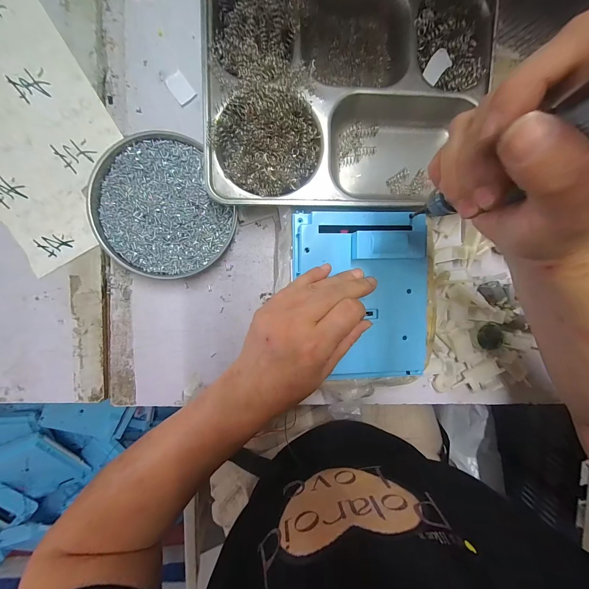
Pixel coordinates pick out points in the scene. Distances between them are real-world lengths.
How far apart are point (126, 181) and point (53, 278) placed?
12.3cm

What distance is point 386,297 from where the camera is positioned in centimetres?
25.3

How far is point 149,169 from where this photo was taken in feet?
0.870

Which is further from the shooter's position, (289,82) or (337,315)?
(289,82)

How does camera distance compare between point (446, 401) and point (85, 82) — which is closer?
point (85, 82)

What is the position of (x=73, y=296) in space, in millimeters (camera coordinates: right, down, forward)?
(-226, 2, 274)

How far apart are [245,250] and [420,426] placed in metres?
0.355

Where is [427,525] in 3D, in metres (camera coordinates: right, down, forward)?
(0.087, 0.151, 0.175)

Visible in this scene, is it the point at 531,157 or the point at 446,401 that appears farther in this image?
the point at 446,401

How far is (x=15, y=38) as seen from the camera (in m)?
0.252

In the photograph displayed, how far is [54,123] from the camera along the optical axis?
25.9cm

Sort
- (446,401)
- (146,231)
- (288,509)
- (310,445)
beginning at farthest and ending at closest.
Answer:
1. (310,445)
2. (446,401)
3. (146,231)
4. (288,509)

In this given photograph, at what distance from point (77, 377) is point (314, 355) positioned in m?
0.260

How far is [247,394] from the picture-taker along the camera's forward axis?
0.700ft

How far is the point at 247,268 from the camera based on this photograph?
0.970ft

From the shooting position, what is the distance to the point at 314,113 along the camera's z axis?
251 mm

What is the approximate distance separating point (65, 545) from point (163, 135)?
0.359 m

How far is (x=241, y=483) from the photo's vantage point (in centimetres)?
35.7

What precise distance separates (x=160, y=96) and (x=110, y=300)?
8.60 inches

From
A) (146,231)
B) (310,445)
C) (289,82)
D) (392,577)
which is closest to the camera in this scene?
(392,577)

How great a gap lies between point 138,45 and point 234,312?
0.285m

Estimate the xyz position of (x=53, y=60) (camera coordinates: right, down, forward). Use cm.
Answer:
(-23.0, -22.4, 25.6)

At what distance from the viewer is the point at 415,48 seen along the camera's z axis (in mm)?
258
